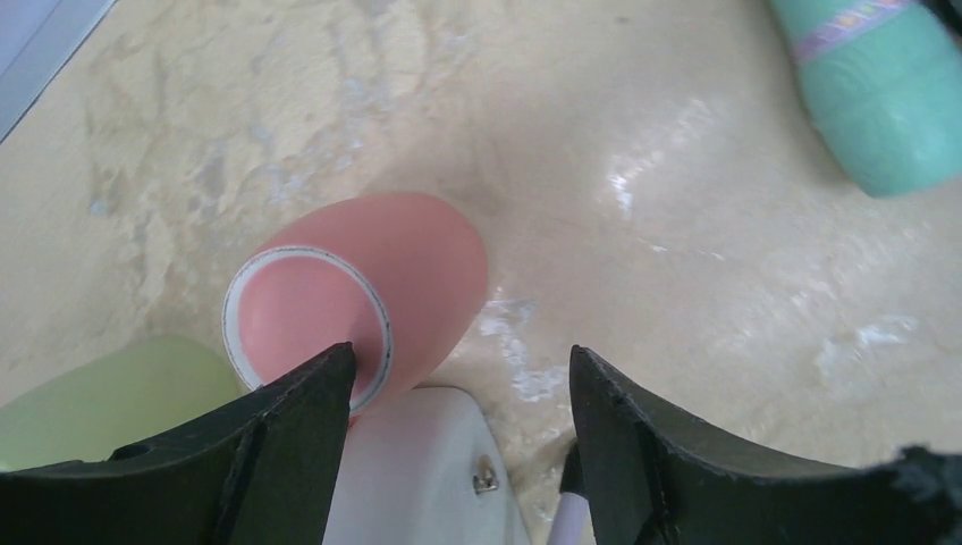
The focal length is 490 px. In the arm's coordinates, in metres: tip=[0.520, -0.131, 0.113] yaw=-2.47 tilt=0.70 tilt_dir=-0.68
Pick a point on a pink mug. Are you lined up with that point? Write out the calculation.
Pink mug: at (387, 267)
Spot straight below the gripper: (505, 294)
Gap right in the picture ~ -0.022 m
Gap up in the picture ~ 0.027 m
Picture right, in the arm's axes = (cos(yaw), sin(yaw)) = (cos(-2.47), sin(-2.47)) = (-0.783, -0.622)
Picture up, in the arm's axes = (-sin(yaw), cos(yaw)) = (0.622, -0.783)
Move = gap right * picture right + gap up * picture up = -0.022 * (-0.783, -0.622) + 0.027 * (0.622, -0.783) = (0.034, -0.007) m
New position = tip + move = (0.520, -0.131) + (0.034, -0.007) = (0.554, -0.138) m
Length of the move = sqrt(0.034**2 + (-0.007)**2) = 0.035 m
Lined up (within 0.02 m)? 0.035 >= 0.02, so no
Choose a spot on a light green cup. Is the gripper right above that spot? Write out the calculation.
Light green cup: at (115, 397)
Spot straight below the gripper: (505, 294)
Gap right in the picture ~ -0.174 m
Gap up in the picture ~ -0.046 m
Picture right, in the arm's axes = (cos(yaw), sin(yaw)) = (cos(-2.47), sin(-2.47)) = (-0.783, -0.622)
Picture up, in the arm's axes = (-sin(yaw), cos(yaw)) = (0.622, -0.783)
Move = gap right * picture right + gap up * picture up = -0.174 * (-0.783, -0.622) + (-0.046) * (0.622, -0.783) = (0.108, 0.144) m
New position = tip + move = (0.520, -0.131) + (0.108, 0.144) = (0.628, 0.013) m
Length of the move = sqrt(0.108**2 + 0.144**2) = 0.180 m
Lined up (within 0.02 m)? 0.180 >= 0.02, so no
